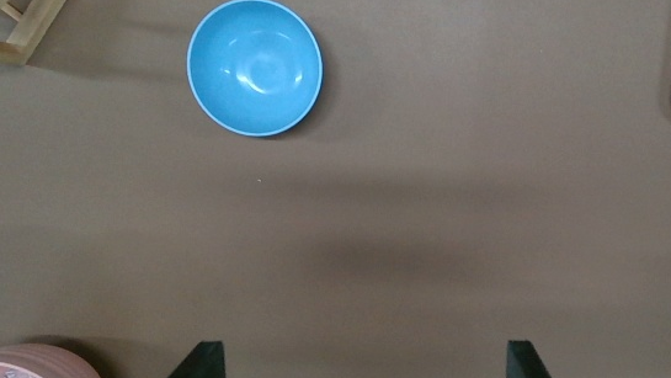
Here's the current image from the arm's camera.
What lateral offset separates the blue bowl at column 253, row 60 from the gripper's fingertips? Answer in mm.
145 mm left

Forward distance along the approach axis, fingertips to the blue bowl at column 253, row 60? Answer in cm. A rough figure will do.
36 cm

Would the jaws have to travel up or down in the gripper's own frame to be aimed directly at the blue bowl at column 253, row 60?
up

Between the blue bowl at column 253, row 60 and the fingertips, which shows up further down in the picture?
the fingertips

